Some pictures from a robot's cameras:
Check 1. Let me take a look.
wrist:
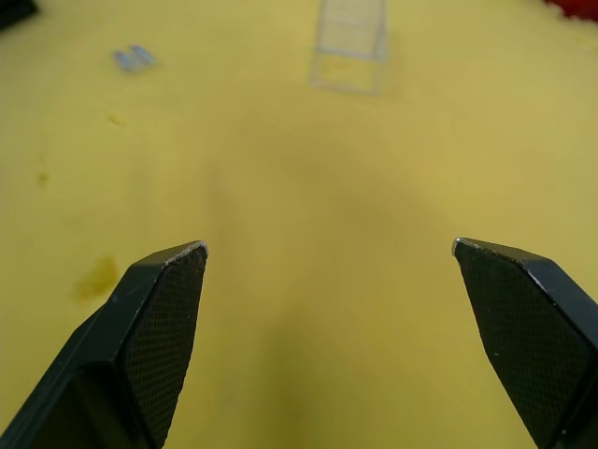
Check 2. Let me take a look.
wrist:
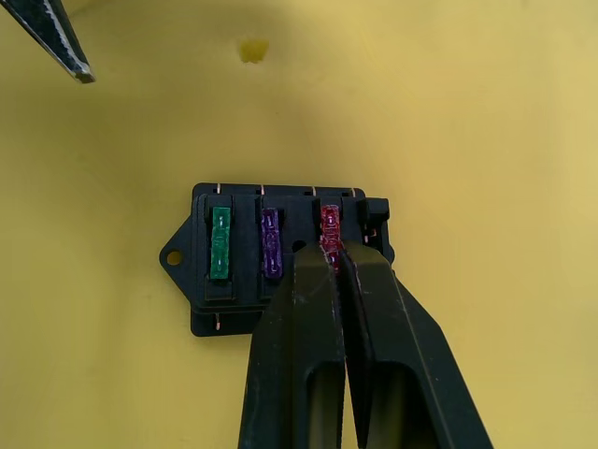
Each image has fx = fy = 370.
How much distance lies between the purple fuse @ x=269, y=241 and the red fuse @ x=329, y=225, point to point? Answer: 1.9 centimeters.
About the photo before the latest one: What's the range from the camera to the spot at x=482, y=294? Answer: 8.9 centimeters.
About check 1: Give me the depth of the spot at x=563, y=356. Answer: 6.1 centimeters.
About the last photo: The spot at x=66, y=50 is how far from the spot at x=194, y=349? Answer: 8.7 centimeters.
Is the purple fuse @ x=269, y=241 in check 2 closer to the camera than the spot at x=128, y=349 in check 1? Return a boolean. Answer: False
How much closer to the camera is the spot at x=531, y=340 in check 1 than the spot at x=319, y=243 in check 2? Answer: 3.3 centimeters.
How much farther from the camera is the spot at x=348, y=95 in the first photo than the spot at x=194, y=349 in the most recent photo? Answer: 8.2 centimeters.
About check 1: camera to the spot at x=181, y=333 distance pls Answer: 8.1 centimeters.
